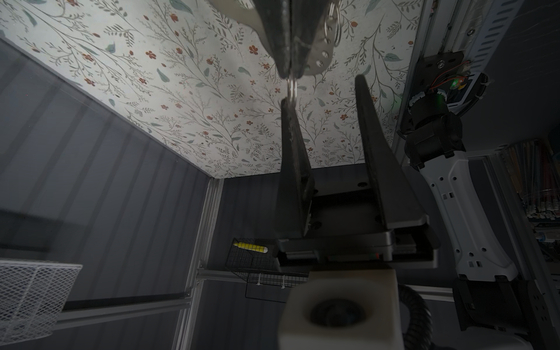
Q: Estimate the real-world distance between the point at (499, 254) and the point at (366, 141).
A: 0.352 m
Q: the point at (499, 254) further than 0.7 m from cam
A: no
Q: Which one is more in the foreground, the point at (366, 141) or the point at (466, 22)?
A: the point at (366, 141)
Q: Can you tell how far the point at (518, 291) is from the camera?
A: 0.282 m
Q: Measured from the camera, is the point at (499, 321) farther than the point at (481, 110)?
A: no
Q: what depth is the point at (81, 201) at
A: 0.479 m
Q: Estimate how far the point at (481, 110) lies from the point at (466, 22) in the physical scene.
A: 0.240 m
